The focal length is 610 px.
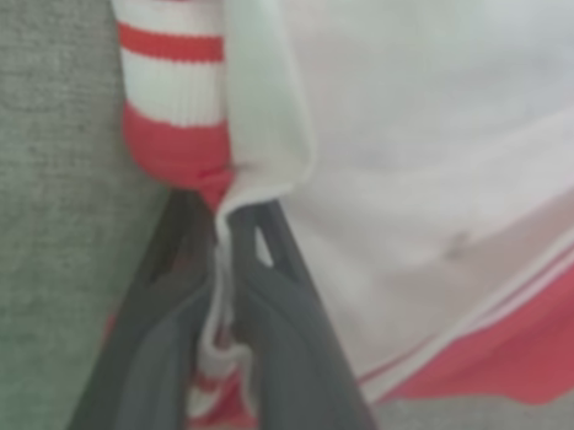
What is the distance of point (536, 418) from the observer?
0.507 ft

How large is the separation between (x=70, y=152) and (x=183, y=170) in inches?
0.70

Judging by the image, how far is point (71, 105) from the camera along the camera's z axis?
3.53 inches

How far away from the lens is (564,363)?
151 mm

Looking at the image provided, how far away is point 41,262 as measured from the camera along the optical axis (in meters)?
0.092

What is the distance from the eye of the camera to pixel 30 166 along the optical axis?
8.9cm

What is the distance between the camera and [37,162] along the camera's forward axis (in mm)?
89

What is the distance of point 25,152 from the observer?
0.290 feet

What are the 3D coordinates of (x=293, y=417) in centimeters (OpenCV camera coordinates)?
(0.0, 2.1, 6.8)

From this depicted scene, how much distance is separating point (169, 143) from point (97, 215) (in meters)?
0.016

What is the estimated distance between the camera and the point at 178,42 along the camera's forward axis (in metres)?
0.089

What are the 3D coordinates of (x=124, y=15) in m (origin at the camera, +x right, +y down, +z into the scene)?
(-0.025, -0.031, 0.088)

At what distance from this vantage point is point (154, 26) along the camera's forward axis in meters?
0.088

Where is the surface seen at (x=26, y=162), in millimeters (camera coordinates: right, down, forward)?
(-39, -8, 89)
